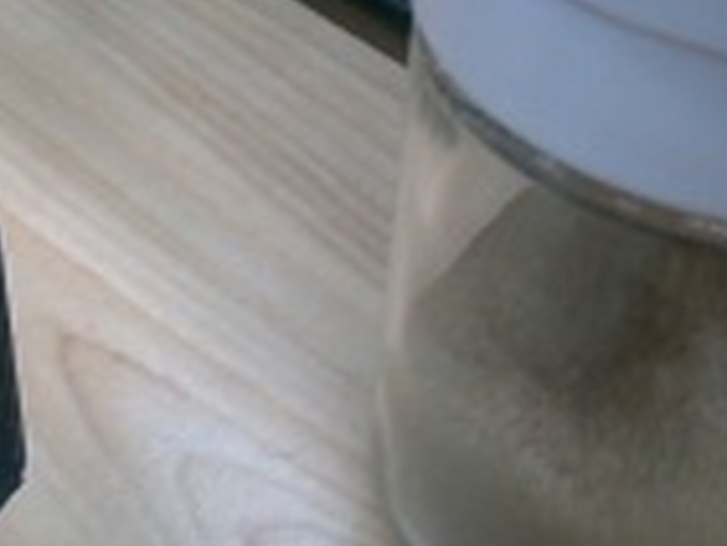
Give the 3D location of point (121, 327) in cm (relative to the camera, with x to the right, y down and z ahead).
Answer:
(-3.8, 0.8, 18.3)

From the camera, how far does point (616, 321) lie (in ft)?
0.327

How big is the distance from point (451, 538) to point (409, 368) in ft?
0.077

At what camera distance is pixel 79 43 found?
0.784ft

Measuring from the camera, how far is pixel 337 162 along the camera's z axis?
216 millimetres

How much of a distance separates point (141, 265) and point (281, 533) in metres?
0.058

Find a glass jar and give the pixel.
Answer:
(652, 435)

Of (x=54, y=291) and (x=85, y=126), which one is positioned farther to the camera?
(x=85, y=126)

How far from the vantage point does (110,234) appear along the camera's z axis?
0.650ft

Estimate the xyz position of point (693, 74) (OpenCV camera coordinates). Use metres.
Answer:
(0.023, -0.014, 0.077)

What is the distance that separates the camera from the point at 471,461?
0.407 feet

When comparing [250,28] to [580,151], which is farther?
[250,28]

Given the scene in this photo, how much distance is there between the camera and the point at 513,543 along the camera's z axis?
0.421ft

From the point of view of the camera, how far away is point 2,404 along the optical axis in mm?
89

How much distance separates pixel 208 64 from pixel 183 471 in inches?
4.03

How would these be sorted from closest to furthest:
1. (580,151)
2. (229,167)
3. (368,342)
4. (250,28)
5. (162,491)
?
(580,151), (162,491), (368,342), (229,167), (250,28)

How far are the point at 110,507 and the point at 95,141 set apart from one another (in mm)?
82

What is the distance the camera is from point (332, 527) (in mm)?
159
